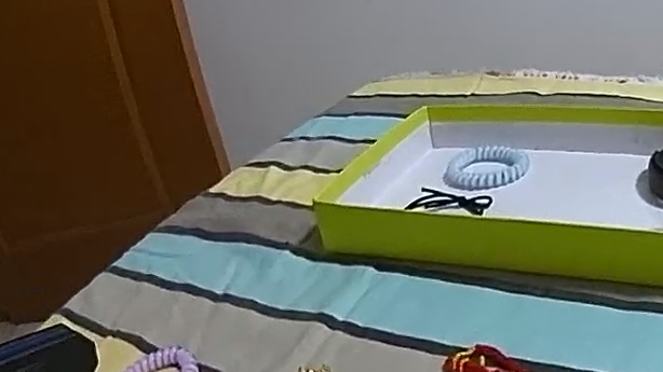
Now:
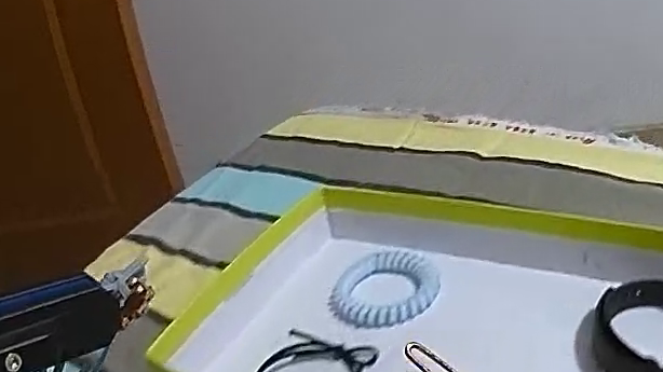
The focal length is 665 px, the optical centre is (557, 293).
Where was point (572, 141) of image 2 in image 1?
[610, 82]
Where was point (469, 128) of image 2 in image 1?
[525, 78]
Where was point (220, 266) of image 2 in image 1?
[339, 170]
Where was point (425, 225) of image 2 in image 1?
[509, 126]
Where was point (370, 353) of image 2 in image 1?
[487, 199]
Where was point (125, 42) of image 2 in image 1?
[182, 48]
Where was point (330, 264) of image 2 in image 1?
[436, 161]
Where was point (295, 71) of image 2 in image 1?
[329, 81]
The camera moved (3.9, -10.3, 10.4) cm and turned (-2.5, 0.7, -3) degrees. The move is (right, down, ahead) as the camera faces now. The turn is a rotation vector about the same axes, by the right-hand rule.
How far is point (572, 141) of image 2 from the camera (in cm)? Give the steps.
Same point in image 1: (610, 82)
Lens distortion: too large to triangulate
Depth ≈ 45.4 cm
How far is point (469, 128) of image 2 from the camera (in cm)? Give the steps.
Same point in image 1: (525, 78)
Lens distortion: too large to triangulate
Depth ≈ 47.5 cm
